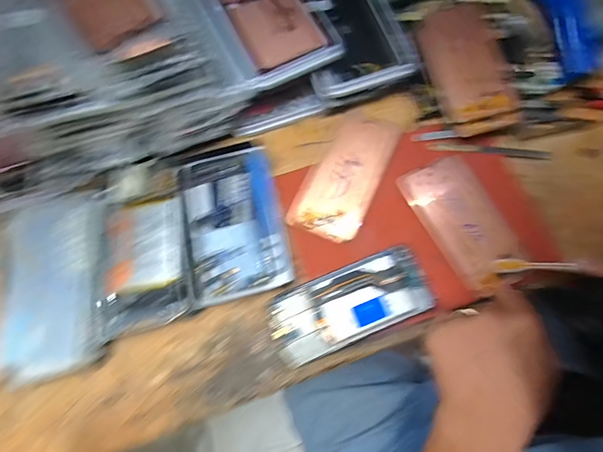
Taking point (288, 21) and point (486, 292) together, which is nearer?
point (486, 292)

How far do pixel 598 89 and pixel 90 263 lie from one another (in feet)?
1.878

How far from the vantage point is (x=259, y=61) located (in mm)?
378

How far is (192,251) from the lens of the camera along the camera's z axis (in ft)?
1.259

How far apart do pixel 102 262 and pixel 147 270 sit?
0.161 feet

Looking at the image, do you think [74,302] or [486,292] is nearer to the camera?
[486,292]

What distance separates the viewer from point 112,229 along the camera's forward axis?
0.385 meters

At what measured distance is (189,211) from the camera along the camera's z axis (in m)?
0.401

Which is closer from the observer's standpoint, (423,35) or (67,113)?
(67,113)

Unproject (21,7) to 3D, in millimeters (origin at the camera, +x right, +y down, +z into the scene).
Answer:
(-240, -187, 337)

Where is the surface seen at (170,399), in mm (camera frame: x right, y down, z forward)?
(-127, 170, 345)

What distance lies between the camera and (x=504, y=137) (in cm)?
37.6

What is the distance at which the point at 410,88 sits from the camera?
40.8 centimetres

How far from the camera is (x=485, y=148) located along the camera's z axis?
1.240 ft

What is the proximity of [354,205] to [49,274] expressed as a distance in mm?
316

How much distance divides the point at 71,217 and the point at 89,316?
110 millimetres

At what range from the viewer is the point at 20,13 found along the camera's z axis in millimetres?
336

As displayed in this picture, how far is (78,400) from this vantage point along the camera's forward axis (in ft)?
1.172

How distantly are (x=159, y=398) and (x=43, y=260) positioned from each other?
0.603 ft

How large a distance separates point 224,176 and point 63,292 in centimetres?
19.7

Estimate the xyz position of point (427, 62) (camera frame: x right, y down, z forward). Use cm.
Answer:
(14.2, -18.2, 39.8)
